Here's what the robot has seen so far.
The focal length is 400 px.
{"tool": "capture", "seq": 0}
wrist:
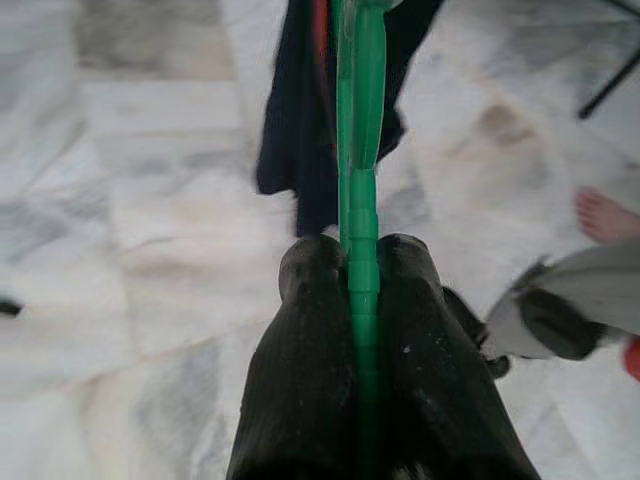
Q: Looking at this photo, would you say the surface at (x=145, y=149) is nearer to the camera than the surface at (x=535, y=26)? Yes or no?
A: yes
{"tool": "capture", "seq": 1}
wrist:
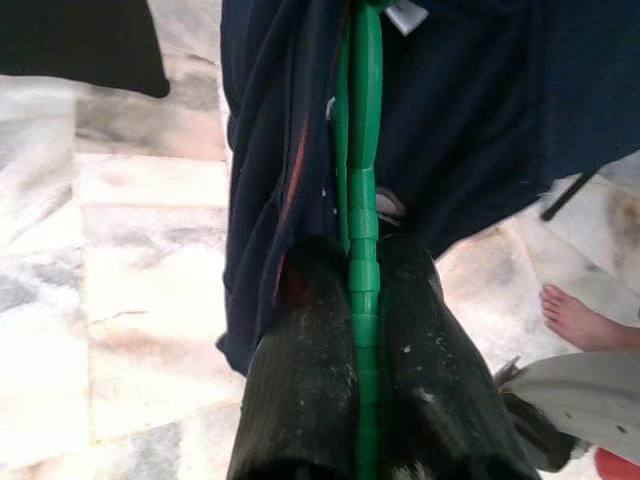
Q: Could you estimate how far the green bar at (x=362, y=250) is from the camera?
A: 3.1 inches
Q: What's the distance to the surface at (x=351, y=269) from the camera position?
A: 3.0 inches
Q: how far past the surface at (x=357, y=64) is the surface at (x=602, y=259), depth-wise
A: 33.3 inches
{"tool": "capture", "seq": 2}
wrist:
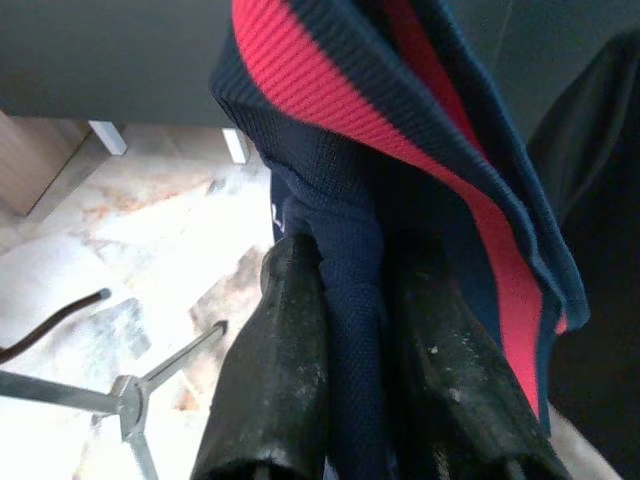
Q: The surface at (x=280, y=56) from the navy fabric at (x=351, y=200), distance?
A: 1.1 inches
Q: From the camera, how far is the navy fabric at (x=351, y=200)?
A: 2.9 inches
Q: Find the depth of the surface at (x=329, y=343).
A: 2.5 inches
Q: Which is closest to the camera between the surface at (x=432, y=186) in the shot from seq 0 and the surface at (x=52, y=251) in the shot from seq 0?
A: the surface at (x=52, y=251) in the shot from seq 0
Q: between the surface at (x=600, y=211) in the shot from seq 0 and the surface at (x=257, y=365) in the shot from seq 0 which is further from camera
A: the surface at (x=600, y=211) in the shot from seq 0
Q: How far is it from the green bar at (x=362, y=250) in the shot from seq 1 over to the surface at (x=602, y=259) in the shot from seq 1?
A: 42.4 inches
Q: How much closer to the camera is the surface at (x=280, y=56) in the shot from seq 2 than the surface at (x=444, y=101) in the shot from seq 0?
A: 31.4 inches
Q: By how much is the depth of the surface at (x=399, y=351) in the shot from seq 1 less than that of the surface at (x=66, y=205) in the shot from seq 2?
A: 40.1 inches
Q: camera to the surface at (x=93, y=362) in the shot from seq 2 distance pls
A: 32.7 inches
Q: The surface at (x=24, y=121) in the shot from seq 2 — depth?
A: 40.1 inches
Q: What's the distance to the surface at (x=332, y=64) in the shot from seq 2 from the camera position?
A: 2.2 inches
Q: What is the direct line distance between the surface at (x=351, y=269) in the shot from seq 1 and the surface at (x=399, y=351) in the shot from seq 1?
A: 0.8 inches
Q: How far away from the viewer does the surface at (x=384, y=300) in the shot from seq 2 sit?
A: 2.8 inches
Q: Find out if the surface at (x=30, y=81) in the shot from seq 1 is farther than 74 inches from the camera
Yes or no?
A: no
